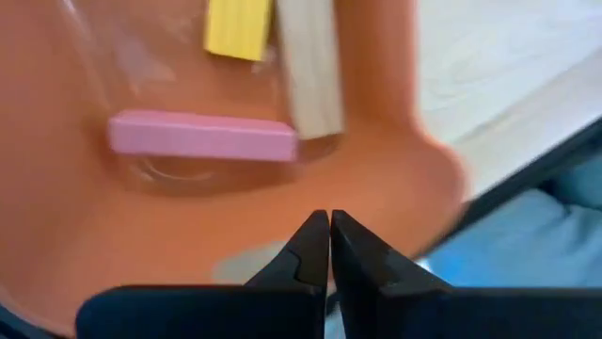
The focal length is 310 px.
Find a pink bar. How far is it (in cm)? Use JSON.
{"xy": [200, 138], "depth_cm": 15.2}
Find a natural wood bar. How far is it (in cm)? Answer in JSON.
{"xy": [310, 70], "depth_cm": 15.8}
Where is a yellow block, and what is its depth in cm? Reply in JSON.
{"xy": [239, 27], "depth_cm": 14.2}
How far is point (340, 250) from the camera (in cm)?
8.7
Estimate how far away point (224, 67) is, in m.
0.155
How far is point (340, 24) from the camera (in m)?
0.156
